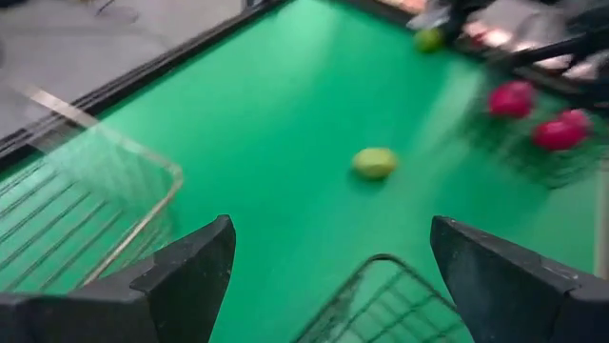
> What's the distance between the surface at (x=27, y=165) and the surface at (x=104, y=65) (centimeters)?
~192.2 cm
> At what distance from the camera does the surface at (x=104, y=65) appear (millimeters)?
About 1959 mm.
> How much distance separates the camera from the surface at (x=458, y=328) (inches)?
About 13.8 in.
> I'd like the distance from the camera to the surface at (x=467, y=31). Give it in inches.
Around 28.6 in.
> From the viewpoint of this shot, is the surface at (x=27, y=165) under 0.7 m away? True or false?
true
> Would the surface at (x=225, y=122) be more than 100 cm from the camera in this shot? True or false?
false
